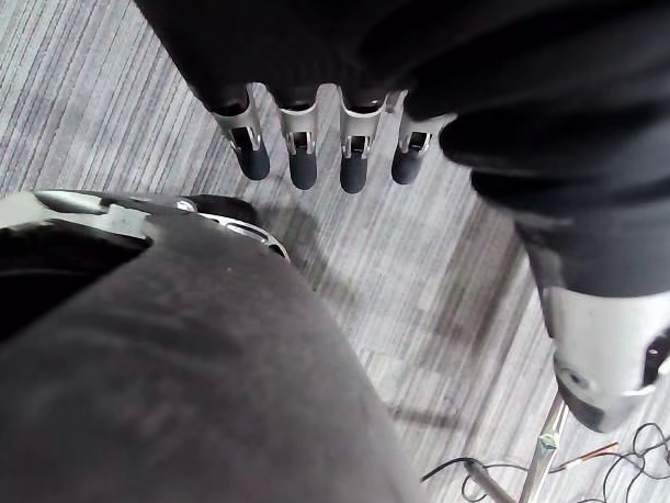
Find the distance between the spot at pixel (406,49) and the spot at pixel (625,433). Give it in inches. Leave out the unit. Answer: 48.8
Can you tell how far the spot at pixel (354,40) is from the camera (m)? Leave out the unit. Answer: 0.067
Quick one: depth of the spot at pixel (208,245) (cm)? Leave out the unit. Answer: 14.3
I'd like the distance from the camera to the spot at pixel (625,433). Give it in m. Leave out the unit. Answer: 0.873
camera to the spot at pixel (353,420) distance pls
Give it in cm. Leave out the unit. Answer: 8.4
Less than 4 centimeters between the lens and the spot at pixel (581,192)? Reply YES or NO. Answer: NO
